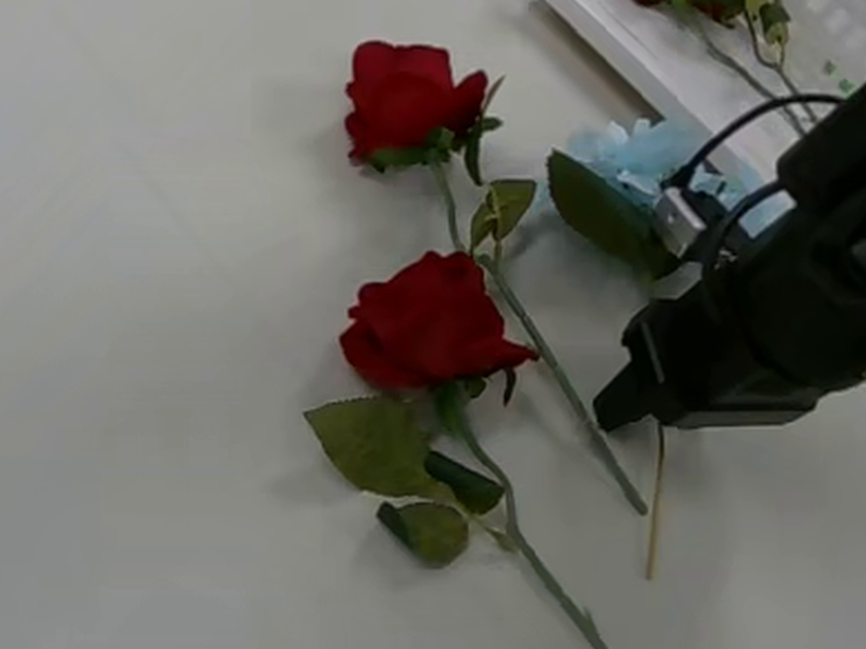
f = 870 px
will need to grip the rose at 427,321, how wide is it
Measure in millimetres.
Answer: ~75mm
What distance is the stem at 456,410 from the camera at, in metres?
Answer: ~0.449m
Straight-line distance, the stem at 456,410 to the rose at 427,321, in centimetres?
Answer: ~5.5cm
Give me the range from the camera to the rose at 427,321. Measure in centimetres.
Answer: ~42.4cm
